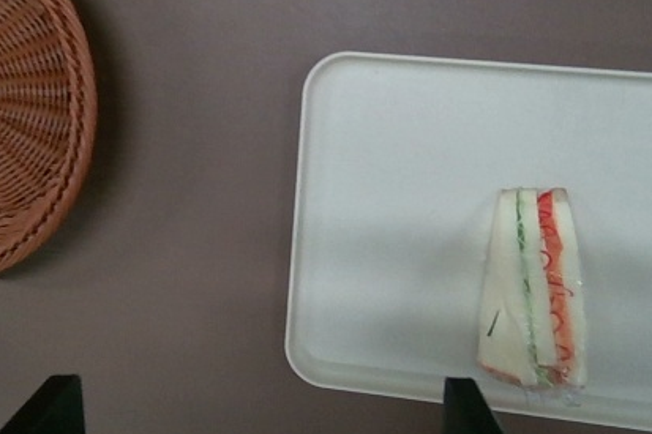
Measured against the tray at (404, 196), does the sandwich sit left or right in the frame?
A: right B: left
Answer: A
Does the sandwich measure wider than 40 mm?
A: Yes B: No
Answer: A
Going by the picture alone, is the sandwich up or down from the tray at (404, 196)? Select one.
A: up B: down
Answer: B
